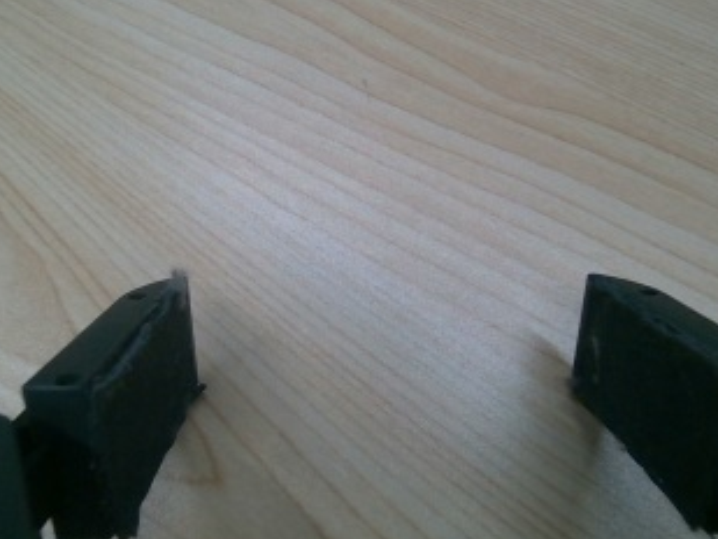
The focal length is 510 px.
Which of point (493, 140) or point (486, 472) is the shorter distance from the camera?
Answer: point (486, 472)
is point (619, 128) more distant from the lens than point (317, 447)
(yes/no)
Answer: yes
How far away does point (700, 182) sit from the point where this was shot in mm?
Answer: about 135 millimetres
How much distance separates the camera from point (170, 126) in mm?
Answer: about 138 millimetres
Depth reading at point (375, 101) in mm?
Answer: about 145 millimetres
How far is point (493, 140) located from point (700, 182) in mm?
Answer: about 55 millimetres
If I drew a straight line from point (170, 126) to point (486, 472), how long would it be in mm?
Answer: about 117 millimetres
